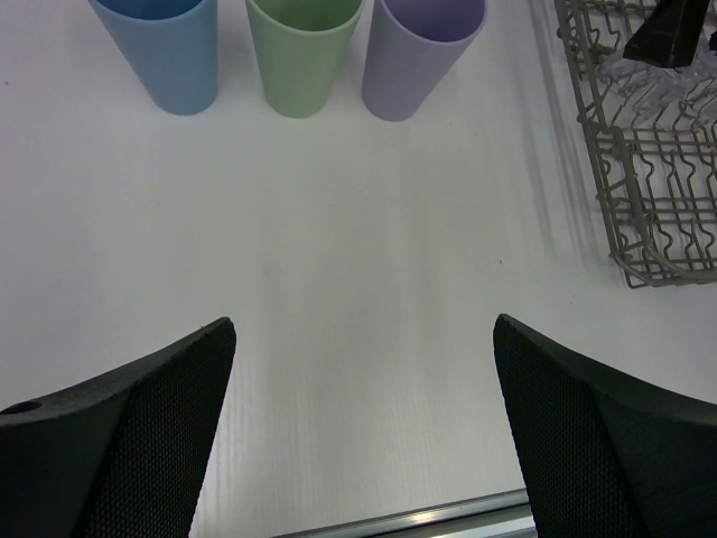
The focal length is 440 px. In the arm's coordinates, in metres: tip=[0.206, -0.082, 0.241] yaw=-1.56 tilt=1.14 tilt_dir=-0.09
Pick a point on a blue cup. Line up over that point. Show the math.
Blue cup: at (165, 38)
Spot straight below the gripper: (305, 360)
Offset right in the picture ≈ -0.108 m
Offset up in the picture ≈ 0.204 m
Picture right, in the arm's axes = (cos(yaw), sin(yaw)) = (cos(-1.56), sin(-1.56)) = (0.011, -1.000)
Picture up, in the arm's axes = (-sin(yaw), cos(yaw)) = (1.000, 0.011)
Move = offset right × picture right + offset up × picture up = -0.108 × (0.011, -1.000) + 0.204 × (1.000, 0.011) = (0.203, 0.110) m
New position = tip + move = (0.206, -0.082) + (0.203, 0.110) = (0.409, 0.028) m
Distance to move = √(0.203² + 0.110²) = 0.231 m
Already lined up (within 0.02 m)? 0.231 ≥ 0.02, so no
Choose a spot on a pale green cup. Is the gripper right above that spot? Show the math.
Pale green cup: at (303, 36)
Spot straight below the gripper: (305, 360)
Offset right in the picture ≈ -0.018 m
Offset up in the picture ≈ 0.210 m
Picture right, in the arm's axes = (cos(yaw), sin(yaw)) = (cos(-1.56), sin(-1.56)) = (0.011, -1.000)
Picture up, in the arm's axes = (-sin(yaw), cos(yaw)) = (1.000, 0.011)
Move = offset right × picture right + offset up × picture up = -0.018 × (0.011, -1.000) + 0.210 × (1.000, 0.011) = (0.210, 0.020) m
New position = tip + move = (0.206, -0.082) + (0.210, 0.020) = (0.416, -0.062) m
Distance to move = √(0.210² + 0.020²) = 0.211 m
Lined up (within 0.02 m)? 0.211 ≥ 0.02, so no
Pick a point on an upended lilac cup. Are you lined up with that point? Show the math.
Upended lilac cup: at (419, 38)
Spot straight below the gripper: (305, 360)
Offset right in the picture ≈ 0.065 m
Offset up in the picture ≈ 0.221 m
Picture right, in the arm's axes = (cos(yaw), sin(yaw)) = (cos(-1.56), sin(-1.56)) = (0.011, -1.000)
Picture up, in the arm's axes = (-sin(yaw), cos(yaw)) = (1.000, 0.011)
Move = offset right × picture right + offset up × picture up = 0.065 × (0.011, -1.000) + 0.221 × (1.000, 0.011) = (0.222, -0.063) m
New position = tip + move = (0.206, -0.082) + (0.222, -0.063) = (0.428, -0.145) m
Distance to move = √(0.222² + (-0.063)²) = 0.231 m
Lined up (within 0.02 m)? 0.231 ≥ 0.02, so no
